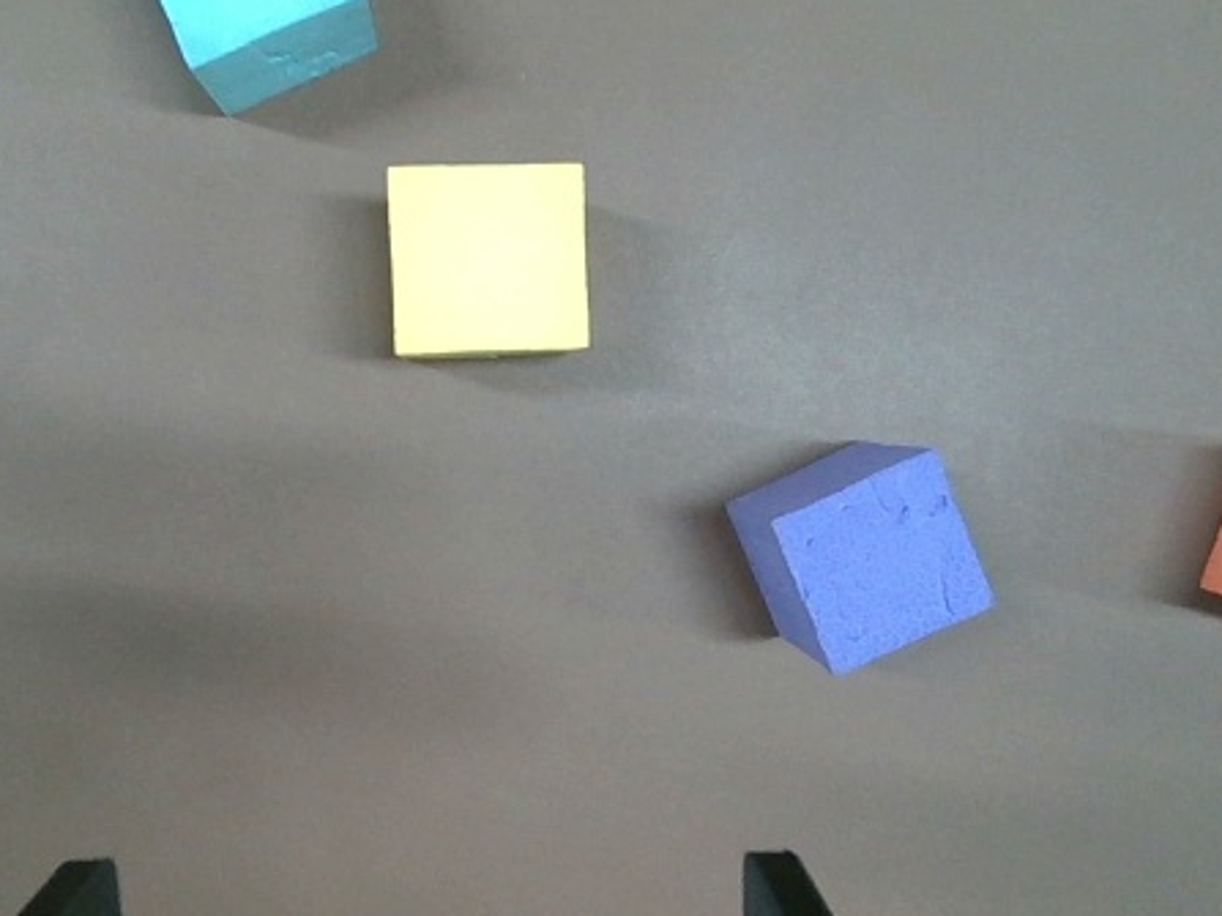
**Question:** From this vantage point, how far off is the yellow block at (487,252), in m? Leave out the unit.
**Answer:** 0.341

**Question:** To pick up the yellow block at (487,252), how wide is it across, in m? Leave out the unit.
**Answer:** 0.062

